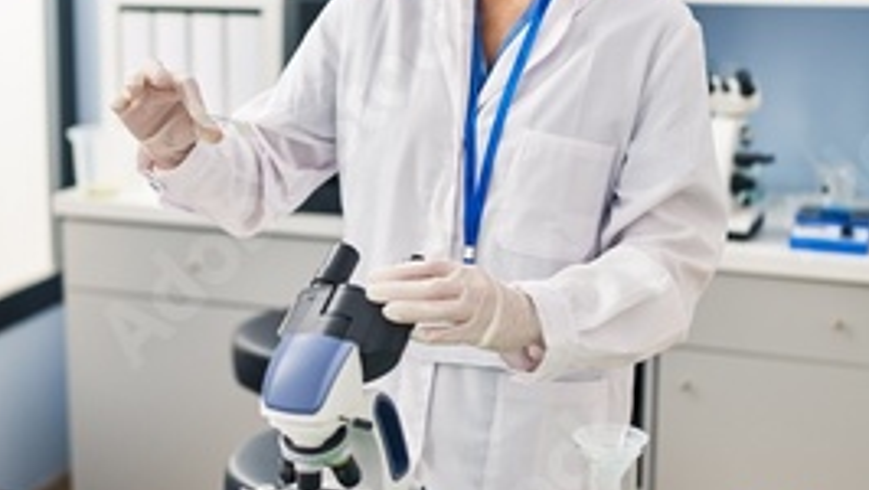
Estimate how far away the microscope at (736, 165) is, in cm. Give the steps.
Opposite edges: (731, 71), (755, 237)
Real size ≈ 30.7 cm
Size in the image = √((755 - 731)² + (237 - 71)²) = 168 px
Focal length ≈ 1500 px
Depth = focal length × real size / size in the image = 1500 × 30.7 / 168 = 274.1 cm
